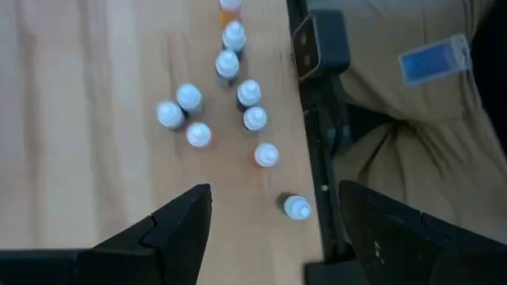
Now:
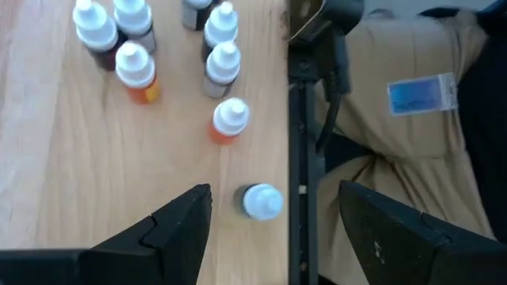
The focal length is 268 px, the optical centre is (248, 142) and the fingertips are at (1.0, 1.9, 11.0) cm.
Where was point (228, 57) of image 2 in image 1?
[258, 119]
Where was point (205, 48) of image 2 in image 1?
[240, 105]
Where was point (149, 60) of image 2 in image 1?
[206, 130]
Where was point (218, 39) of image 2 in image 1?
[248, 103]
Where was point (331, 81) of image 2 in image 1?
[334, 111]
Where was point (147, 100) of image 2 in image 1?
[207, 150]
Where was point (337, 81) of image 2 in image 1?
[338, 111]
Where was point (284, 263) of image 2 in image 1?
[319, 243]
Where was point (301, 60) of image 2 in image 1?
[310, 90]
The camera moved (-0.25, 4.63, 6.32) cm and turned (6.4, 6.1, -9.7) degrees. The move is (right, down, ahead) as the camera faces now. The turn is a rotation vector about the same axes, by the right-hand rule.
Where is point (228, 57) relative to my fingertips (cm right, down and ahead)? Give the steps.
In image 1: (258, 119)
Lens distortion: small
With the camera's turn undone = (258, 119) rotated by (-6.4, -6.1, 9.7) degrees = (231, 148)
Parallax in y = 148 - 57 = 91 px
Pixels from centre = 148 - 142 = 6 px
Depth = (focal length * move down - pixels from centre * move ahead) / parallax = (268 * 4.63 - 6 * 6.32) / 91 = (1240.84 - 37.92) / 91 = 1202.92 / 91 = 13.2 cm
Right of the camera = (x - centre x) * depth / focal length = (228 - 248) * 13.2 / 268 = -1.0 cm
Down from the camera = (y - centre y) * depth / focal length = (57 - 142) * 13.2 / 268 = -4.2 cm
Offset = (right, down, depth) - fingertips = (-1.0, -4.2, 13.2) - (1.0, 1.9, 11.0) = (-2.0, -6.1, 2.2) cm
Would the fingertips close on that exact spot? no
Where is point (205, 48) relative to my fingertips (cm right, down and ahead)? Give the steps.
In image 1: (240, 105)
Lens distortion: small
With the camera's turn undone = (240, 105) rotated by (-6.4, -6.1, 9.7) degrees = (215, 132)
Parallax in y = 132 - 48 = 84 px
Pixels from centre = 132 - 142 = -10 px
Depth = (focal length * move down - pixels from centre * move ahead) / parallax = (268 * 4.63 - (-10) * 6.32) / 84 = (1240.84 - (-63.2)) / 84 = 1304.04 / 84 = 15.5 cm
Right of the camera = (x - centre x) * depth / focal length = (205 - 248) * 15.5 / 268 = -2.5 cm
Down from the camera = (y - centre y) * depth / focal length = (48 - 142) * 15.5 / 268 = -5.4 cm
Offset = (right, down, depth) - fingertips = (-2.5, -5.4, 15.5) - (1.0, 1.9, 11.0) = (-3.5, -7.3, 4.5) cm
Would the fingertips close on that exact spot? no
